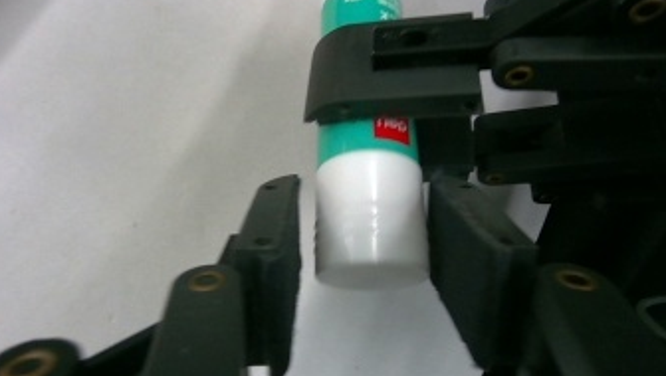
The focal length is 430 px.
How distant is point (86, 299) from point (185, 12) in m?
0.12

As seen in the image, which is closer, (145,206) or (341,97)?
(341,97)

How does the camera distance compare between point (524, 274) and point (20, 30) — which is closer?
point (524, 274)

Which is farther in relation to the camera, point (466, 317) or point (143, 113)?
point (143, 113)

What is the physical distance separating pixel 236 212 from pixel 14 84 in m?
0.10

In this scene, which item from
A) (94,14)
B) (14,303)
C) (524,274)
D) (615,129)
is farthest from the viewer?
(94,14)

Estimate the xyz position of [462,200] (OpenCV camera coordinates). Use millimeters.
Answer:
(26, 3, 85)

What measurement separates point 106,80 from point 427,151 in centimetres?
13.5

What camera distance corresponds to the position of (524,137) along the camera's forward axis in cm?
11.8

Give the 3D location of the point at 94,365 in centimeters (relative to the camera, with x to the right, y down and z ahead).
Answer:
(-3.4, 2.5, 6.0)

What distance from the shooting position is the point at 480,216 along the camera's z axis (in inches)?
3.12

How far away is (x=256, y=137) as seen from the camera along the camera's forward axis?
6.86 inches

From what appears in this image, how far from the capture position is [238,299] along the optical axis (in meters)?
0.06

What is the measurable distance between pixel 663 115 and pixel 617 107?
0.01 meters

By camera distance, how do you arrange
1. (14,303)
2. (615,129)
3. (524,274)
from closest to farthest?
(524,274) → (615,129) → (14,303)

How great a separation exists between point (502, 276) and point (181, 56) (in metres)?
0.16

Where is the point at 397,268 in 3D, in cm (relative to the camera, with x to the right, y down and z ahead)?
(1.3, 1.6, 8.6)

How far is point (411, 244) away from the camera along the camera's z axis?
0.09m

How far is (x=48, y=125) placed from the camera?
165 mm

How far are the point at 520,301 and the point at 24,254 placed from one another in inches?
6.57

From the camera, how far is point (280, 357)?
7.6 cm

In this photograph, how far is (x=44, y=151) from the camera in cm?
16.3

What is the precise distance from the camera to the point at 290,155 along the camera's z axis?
0.572 feet
